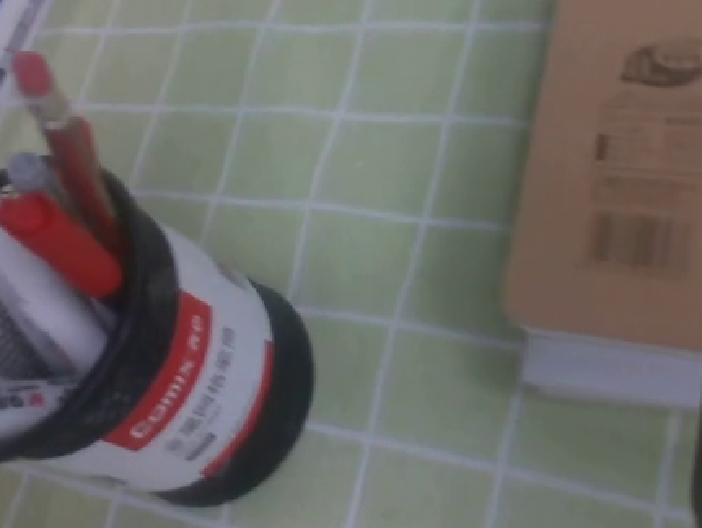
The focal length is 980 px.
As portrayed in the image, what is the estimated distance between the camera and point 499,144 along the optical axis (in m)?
0.344

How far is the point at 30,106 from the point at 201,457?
0.430 feet

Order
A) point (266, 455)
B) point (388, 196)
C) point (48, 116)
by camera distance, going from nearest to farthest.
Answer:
point (48, 116)
point (266, 455)
point (388, 196)

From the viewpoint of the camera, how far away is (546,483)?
0.292m

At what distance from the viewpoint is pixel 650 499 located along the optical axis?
0.277m

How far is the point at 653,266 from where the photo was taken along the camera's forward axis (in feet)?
0.883

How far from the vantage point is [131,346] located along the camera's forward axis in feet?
0.826

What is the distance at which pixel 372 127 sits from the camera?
373mm

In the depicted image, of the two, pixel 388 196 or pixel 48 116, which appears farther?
pixel 388 196

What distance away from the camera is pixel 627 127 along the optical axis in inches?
11.27

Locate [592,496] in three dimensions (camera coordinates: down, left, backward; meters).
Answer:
(0.067, -0.070, -0.285)

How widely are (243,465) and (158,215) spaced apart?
0.445 ft

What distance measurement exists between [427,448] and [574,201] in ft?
0.302

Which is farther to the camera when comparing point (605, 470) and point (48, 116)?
point (605, 470)

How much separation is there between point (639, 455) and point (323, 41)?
0.210 metres

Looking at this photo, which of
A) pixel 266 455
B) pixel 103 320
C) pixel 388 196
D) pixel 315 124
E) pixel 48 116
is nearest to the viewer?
pixel 48 116

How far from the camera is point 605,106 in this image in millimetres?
292

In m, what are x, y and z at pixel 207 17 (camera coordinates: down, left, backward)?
(-0.109, 0.063, -0.438)

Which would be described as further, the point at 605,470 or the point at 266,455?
the point at 266,455

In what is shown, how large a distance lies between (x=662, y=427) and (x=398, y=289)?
10.1 cm

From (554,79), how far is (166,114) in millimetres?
190

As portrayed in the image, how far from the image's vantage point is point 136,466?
0.943 ft

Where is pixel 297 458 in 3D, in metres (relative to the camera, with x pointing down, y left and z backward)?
(0.066, 0.018, -0.334)
